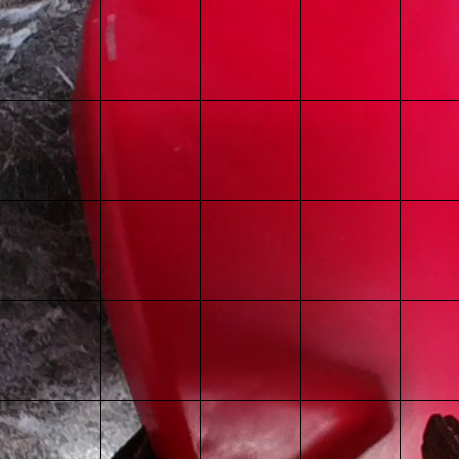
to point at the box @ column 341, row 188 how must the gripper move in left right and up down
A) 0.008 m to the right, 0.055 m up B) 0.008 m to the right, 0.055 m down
A
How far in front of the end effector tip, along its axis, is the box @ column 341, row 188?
0.022 m
